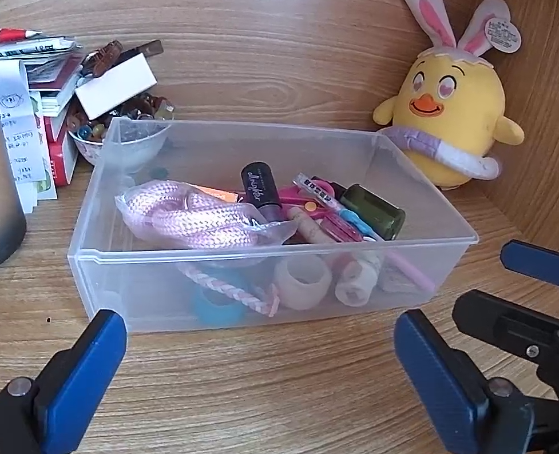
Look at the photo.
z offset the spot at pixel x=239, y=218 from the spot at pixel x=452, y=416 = 9.9 cm
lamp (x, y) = Not visible
